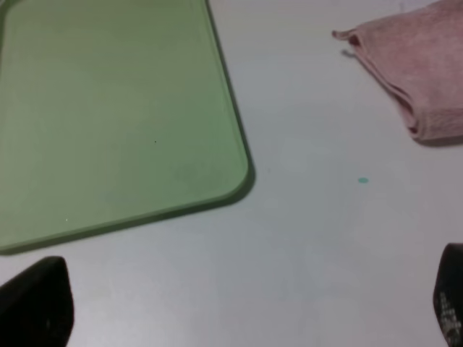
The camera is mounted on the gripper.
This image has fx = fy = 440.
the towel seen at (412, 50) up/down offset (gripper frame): Up by 17 millimeters
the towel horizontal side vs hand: Right
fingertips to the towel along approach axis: 365 millimeters
